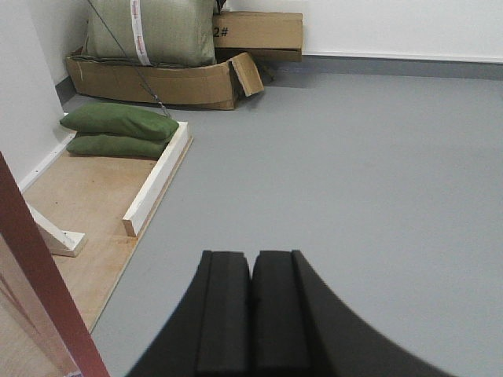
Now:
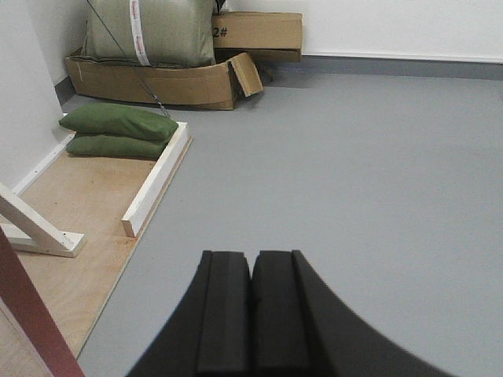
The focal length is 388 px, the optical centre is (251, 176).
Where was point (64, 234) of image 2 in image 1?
[65, 233]
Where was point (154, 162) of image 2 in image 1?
[155, 161]
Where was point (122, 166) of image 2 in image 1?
[123, 166]
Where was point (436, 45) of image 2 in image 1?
[437, 45]
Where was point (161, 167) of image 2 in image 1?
[162, 167]
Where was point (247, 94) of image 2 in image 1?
[247, 94]
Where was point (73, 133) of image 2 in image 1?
[74, 132]
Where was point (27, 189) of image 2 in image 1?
[28, 189]
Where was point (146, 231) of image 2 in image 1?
[147, 230]
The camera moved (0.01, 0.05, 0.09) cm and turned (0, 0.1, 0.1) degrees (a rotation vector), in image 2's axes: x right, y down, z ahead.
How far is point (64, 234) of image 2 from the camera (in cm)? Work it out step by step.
Match in image 1: (65, 233)
Lens distortion: small
Without the rotation = (65, 233) rotated by (0, -0.1, -0.1) degrees = (64, 233)
Parallax in y = 233 − 234 = -1 px, too small to triangulate
Depth by eye ≈ 130.0 cm
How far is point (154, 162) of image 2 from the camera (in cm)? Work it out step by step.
Match in image 1: (155, 161)
Lens distortion: small
Without the rotation = (155, 161) rotated by (0, -0.1, -0.1) degrees = (154, 161)
Parallax in y = 161 − 162 = -1 px, too small to triangulate
Depth by eye ≈ 168.8 cm
